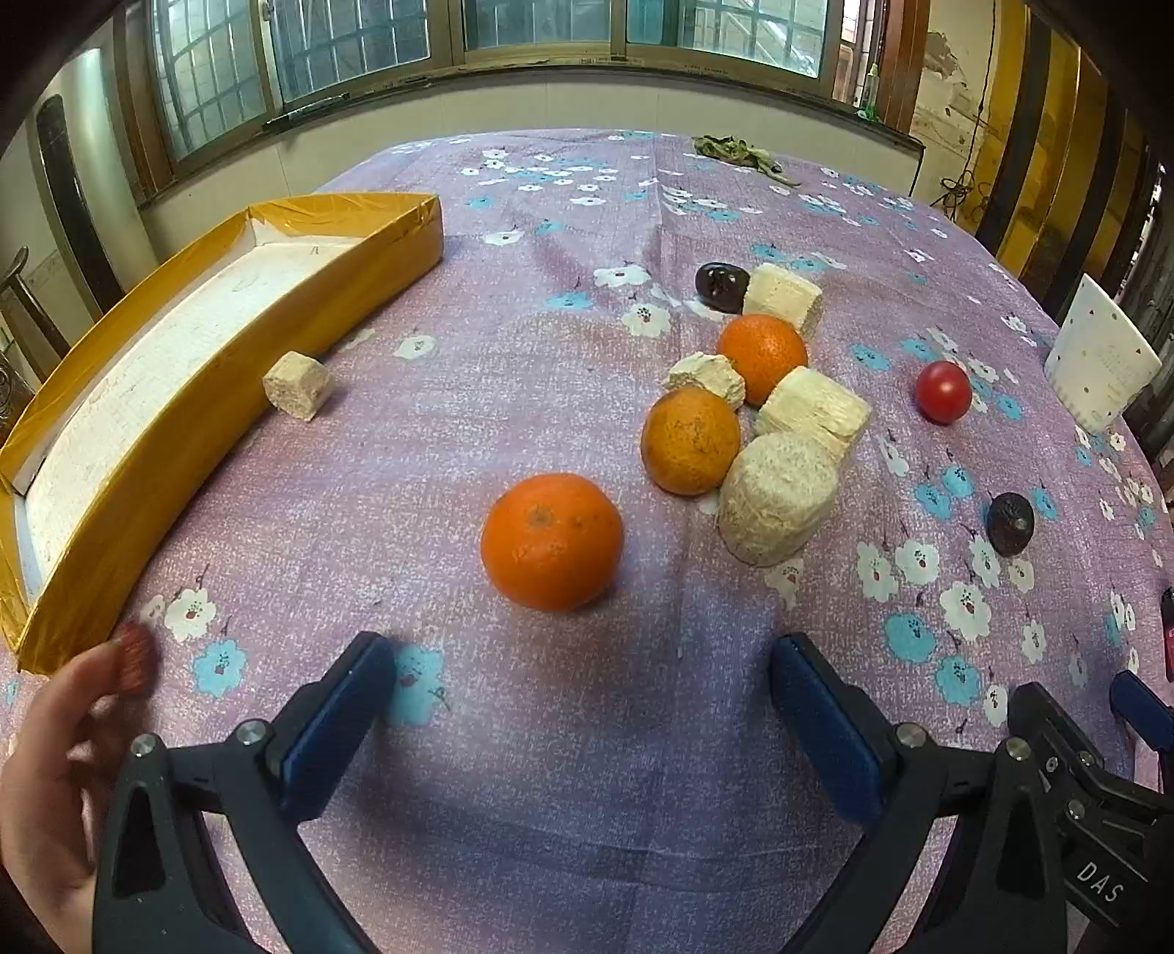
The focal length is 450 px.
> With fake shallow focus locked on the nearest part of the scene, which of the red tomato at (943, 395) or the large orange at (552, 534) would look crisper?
the large orange
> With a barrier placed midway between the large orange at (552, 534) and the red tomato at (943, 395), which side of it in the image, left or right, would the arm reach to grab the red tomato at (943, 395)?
right
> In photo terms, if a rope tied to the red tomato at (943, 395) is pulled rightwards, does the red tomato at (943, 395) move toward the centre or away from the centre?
away from the centre
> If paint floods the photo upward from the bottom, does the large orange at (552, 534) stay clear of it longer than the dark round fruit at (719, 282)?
no
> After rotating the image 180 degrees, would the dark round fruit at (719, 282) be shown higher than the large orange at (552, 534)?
no
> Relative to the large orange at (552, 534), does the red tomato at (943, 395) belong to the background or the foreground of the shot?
the background
